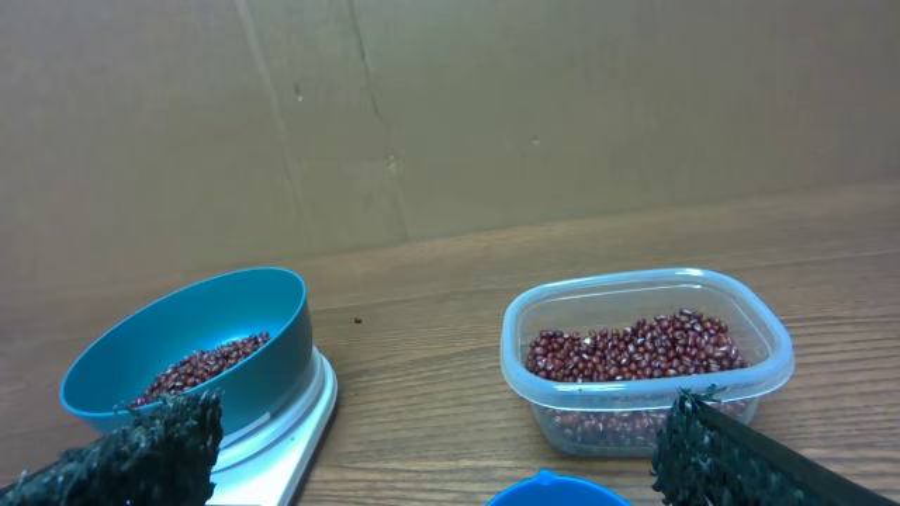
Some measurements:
[request] To get my fingers lined up with the scale at 267,451, which way and how far do I move sideways?
[reply] 4.9 inches left
[request] How far left or right of the fingertips is the bowl at 601,419?
[reply] 3.3 inches right
[request] Tell me how much farther the gripper must advance to line up with the scale at 267,451.
[reply] 6.0 inches
[request] I want to point straight at the scale at 267,451. In my camera view, up or down?
[reply] down
